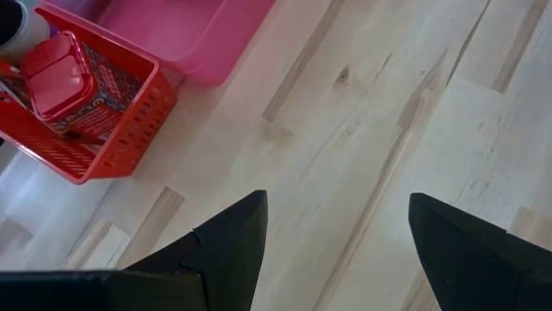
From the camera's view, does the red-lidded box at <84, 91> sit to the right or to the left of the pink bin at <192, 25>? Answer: Left.
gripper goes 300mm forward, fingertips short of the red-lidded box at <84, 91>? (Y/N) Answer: N.
